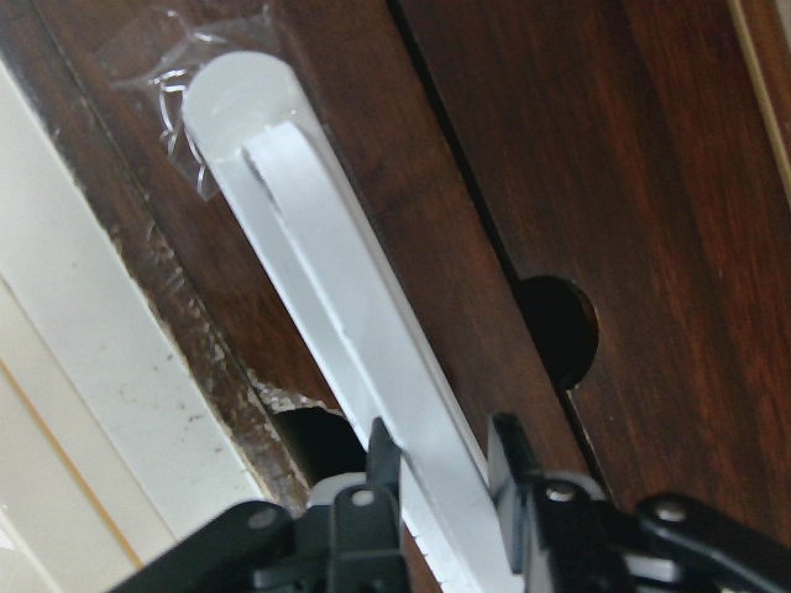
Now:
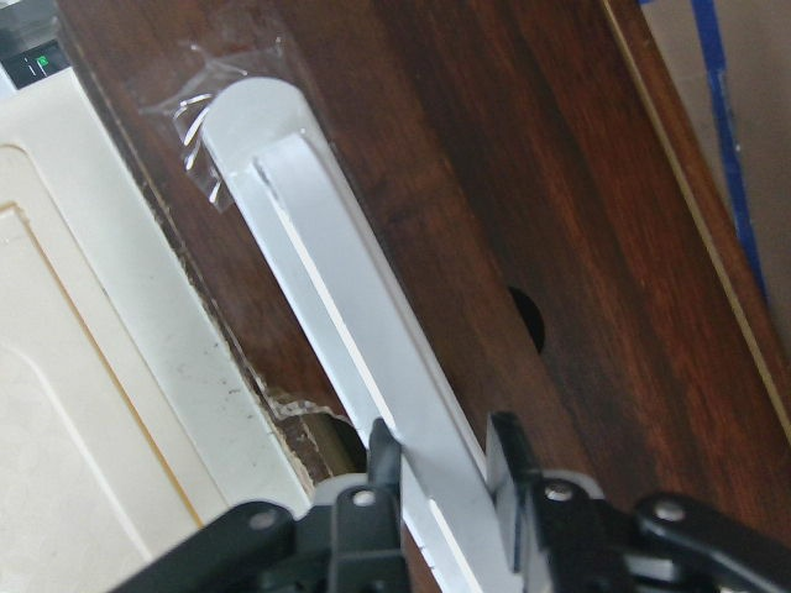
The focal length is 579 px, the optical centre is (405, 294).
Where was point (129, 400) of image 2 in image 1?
[50, 433]
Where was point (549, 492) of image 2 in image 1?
on the gripper
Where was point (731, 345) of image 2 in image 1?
out of view
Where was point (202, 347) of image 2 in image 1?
[150, 361]
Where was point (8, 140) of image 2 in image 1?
out of view
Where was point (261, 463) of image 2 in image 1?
hidden
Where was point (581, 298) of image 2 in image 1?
[646, 291]
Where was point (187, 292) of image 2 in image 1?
[127, 286]
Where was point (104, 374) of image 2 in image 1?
[13, 399]
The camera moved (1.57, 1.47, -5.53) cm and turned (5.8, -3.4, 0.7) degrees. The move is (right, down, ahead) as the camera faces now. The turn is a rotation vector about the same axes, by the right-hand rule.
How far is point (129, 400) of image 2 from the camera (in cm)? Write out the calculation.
Same point in image 1: (50, 433)
Lens distortion: small
With the camera's turn undone = (50, 433) rotated by (-5.8, 3.4, -0.7) degrees = (88, 495)
Disparity in y = 495 - 400 = 95 px
Pixels from centre = 495 - 294 = 201 px
Depth = (focal length * move down - pixels from centre * move ahead) / disparity = (579 * 1.47 - 201 * (-5.53)) / 95 = (851.13 - (-1111.53)) / 95 = 1962.66 / 95 = 20.7 cm
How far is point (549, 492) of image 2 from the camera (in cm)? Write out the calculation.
Same point in image 1: it moves with the camera, so can't triangulate
Estimated depth ~ 11.0 cm
